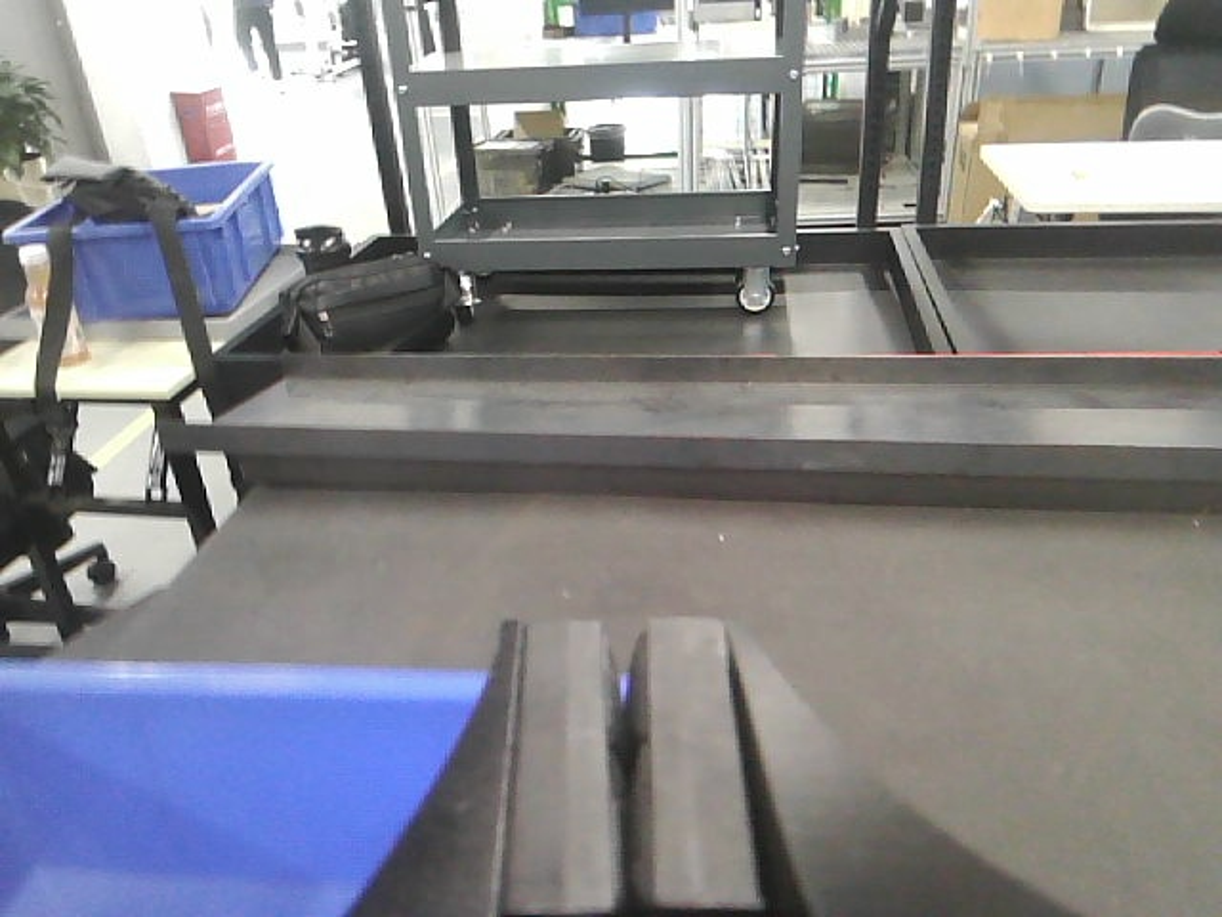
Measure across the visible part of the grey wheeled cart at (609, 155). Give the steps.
Physical span ≈ 66.9 cm
Edges: (403, 155), (799, 155)
Span in pixels = 799 − 403 = 396 px
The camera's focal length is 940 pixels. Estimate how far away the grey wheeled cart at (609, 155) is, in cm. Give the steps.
Depth = focal length × physical span / span in pixels = 940 × 66.9 / 396 = 158.8 cm
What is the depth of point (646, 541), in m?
0.96
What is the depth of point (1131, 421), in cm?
101.4
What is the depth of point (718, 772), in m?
0.08
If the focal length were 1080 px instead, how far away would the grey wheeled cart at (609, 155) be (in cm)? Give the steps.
Depth = focal length × physical span / span in pixels = 1080 × 66.9 / 396 = 182.5 cm
